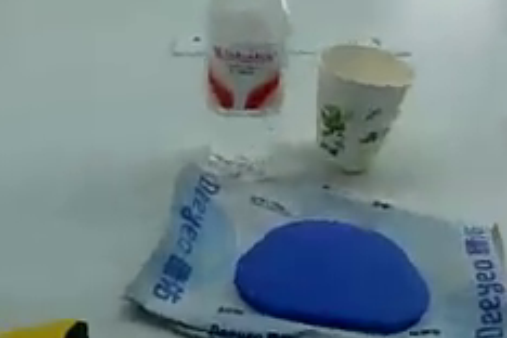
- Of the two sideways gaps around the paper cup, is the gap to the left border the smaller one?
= no
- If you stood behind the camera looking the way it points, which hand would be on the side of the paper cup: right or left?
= right
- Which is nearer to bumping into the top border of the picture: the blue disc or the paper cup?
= the paper cup
